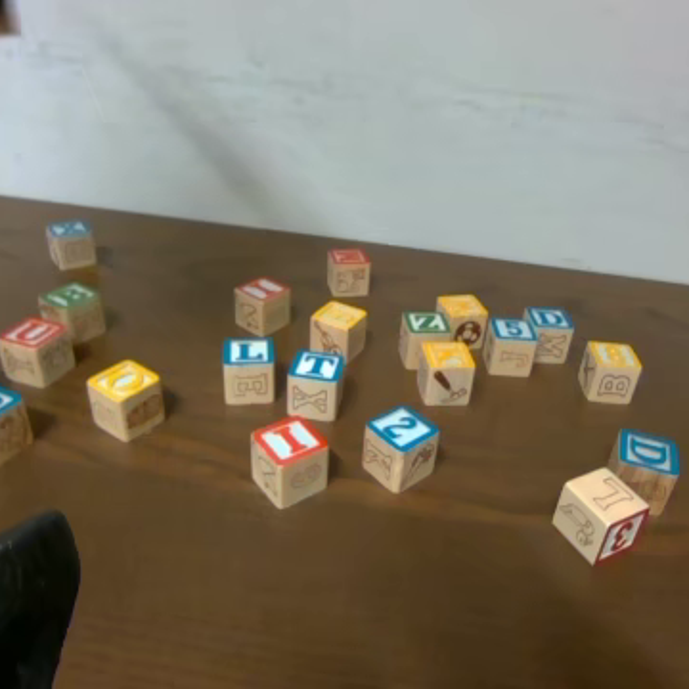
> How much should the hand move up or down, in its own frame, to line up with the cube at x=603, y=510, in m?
0.126 m down
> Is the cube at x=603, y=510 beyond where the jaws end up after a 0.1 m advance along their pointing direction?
yep
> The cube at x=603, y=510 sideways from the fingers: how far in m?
0.105 m right
